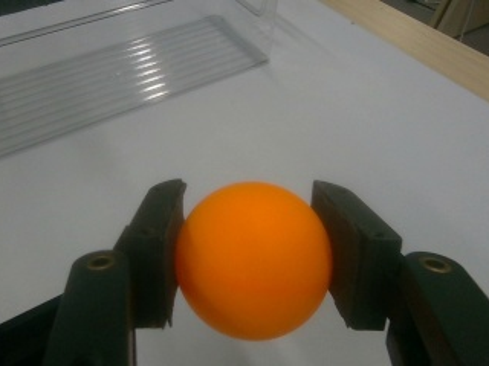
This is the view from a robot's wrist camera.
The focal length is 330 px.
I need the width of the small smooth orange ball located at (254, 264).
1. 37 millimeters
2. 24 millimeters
1
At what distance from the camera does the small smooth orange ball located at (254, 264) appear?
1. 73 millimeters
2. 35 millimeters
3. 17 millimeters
1
